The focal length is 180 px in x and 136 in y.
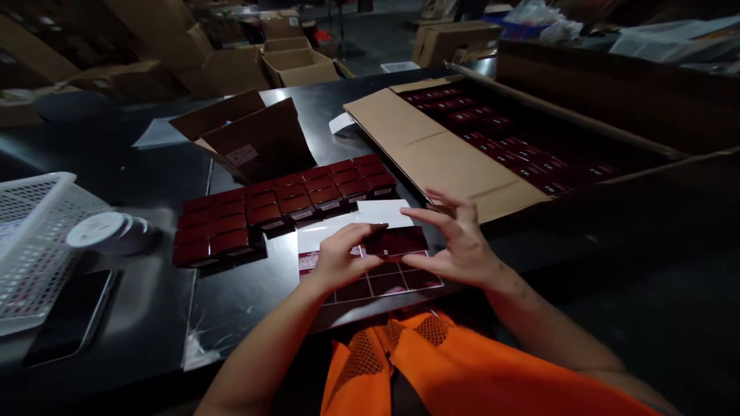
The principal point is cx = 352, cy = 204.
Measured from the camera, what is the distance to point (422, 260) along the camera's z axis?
21.3cm

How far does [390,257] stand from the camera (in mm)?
240

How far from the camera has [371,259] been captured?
236 millimetres

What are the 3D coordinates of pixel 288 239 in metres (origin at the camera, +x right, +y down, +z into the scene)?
(-0.135, 0.098, 0.383)

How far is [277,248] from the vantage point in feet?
1.221

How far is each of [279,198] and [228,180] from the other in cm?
24.4

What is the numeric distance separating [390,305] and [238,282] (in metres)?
0.279

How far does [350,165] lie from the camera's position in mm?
436

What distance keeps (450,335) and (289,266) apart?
0.294 m

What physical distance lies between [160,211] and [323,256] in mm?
659

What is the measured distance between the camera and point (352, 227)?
0.794 ft

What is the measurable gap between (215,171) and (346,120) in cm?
44.9

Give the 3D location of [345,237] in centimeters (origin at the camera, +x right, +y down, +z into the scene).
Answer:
(-0.9, 5.6, 23.0)

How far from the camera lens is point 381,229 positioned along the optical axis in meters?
0.237

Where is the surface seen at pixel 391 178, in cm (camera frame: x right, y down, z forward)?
(8.5, -7.5, 40.0)

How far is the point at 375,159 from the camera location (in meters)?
0.442

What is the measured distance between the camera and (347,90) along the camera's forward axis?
84.2 cm
